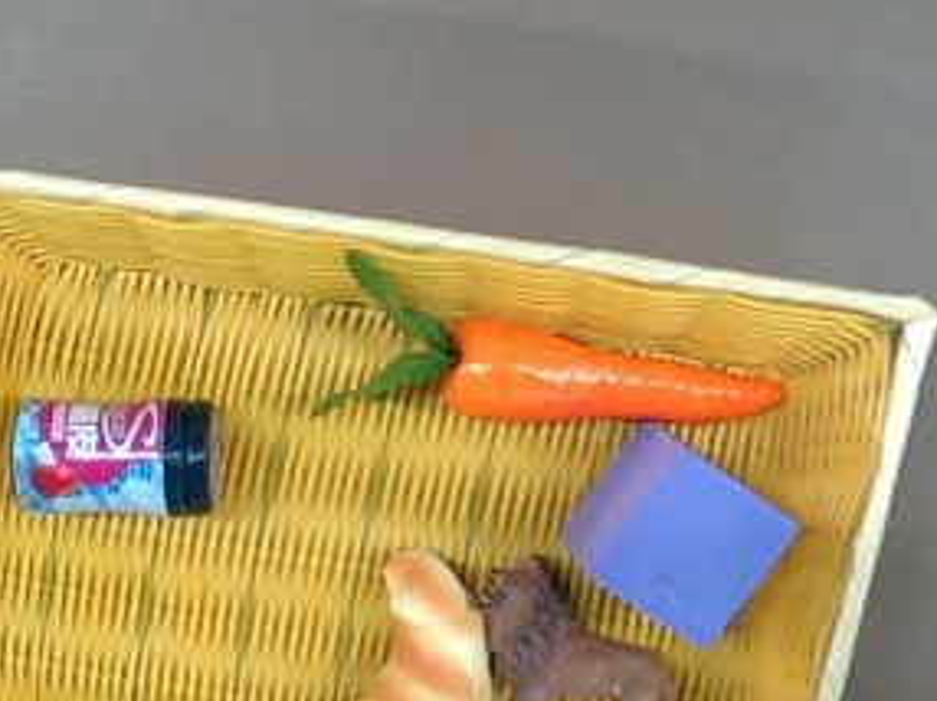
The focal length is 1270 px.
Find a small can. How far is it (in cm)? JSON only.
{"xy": [86, 456], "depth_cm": 50.2}
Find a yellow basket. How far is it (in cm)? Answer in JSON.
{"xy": [73, 676], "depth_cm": 56.5}
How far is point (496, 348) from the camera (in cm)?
50.6
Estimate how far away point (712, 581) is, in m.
0.492
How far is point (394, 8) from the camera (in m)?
0.519
